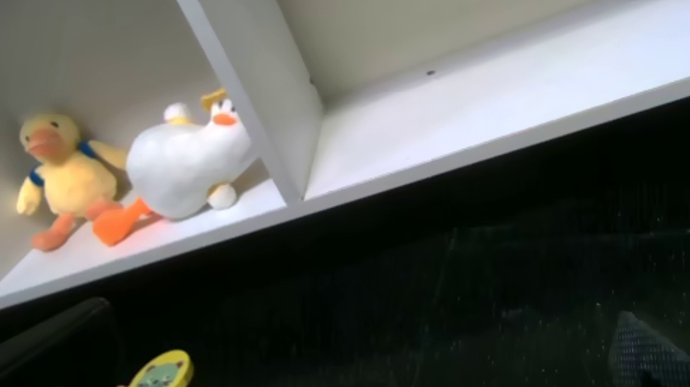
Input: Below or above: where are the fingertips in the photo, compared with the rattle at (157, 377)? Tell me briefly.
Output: In the photo, the fingertips are above the rattle at (157, 377).
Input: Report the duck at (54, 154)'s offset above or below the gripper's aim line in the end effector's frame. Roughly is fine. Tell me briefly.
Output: Move 12cm down.
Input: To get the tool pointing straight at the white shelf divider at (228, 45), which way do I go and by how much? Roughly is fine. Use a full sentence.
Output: Move 7cm to the left and 0cm up to align with the white shelf divider at (228, 45).
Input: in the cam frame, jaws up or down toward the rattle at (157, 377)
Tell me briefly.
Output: Move down in the image.
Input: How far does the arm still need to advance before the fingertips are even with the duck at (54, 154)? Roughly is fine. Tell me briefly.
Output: Around 32cm forward.
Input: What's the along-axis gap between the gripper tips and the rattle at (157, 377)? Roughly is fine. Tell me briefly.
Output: 16cm or so.
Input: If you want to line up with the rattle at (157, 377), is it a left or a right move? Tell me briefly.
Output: I'm going with left.
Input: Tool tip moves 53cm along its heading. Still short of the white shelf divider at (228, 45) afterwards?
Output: no
